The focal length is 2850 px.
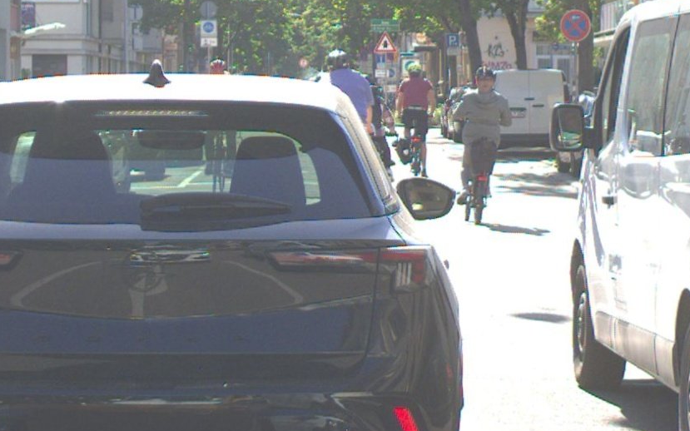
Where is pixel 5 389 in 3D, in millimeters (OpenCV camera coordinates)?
(-885, 451, 7448)

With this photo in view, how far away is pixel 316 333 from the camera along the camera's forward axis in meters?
7.62

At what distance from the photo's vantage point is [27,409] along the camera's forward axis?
7.49m

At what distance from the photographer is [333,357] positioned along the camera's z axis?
24.7ft

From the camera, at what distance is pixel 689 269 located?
11.6 metres

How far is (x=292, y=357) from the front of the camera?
759 centimetres

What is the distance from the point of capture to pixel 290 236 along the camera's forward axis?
25.1 ft

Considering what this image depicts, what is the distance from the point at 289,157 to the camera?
778 centimetres

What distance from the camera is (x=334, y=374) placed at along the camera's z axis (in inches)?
297

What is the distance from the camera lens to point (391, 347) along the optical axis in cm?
763
